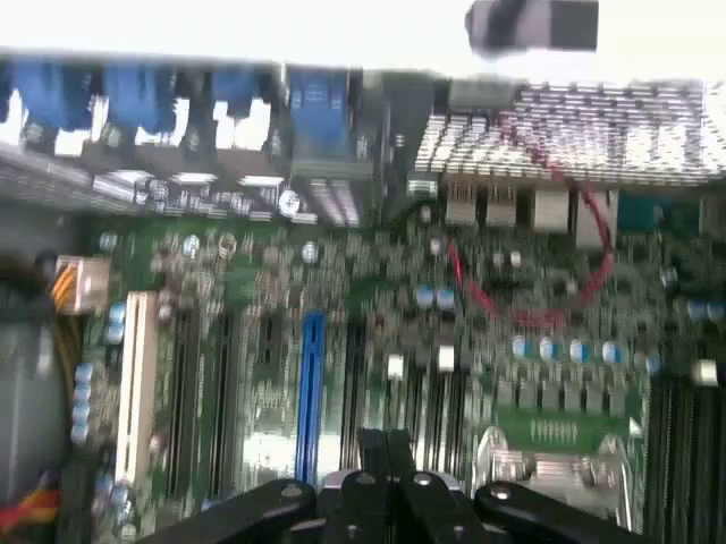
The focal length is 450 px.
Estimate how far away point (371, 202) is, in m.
0.149
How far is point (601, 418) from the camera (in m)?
0.209
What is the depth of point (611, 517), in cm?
20.4
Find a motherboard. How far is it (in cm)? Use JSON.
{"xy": [251, 340], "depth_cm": 21.6}
